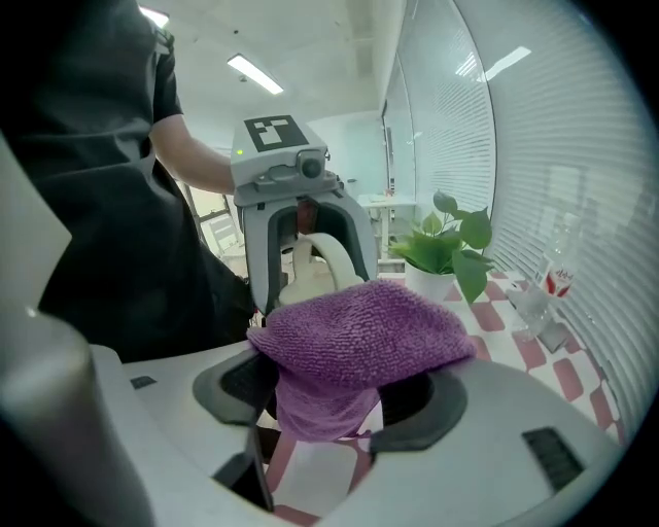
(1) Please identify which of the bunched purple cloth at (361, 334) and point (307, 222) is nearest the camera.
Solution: The bunched purple cloth at (361, 334)
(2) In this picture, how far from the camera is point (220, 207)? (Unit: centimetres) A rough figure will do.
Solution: 274 centimetres
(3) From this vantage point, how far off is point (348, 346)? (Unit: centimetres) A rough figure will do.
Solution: 6 centimetres
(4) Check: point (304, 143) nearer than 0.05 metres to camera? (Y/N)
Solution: N
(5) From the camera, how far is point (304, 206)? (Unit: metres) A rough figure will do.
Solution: 0.15 metres
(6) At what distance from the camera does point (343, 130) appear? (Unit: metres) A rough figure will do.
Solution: 2.68 metres
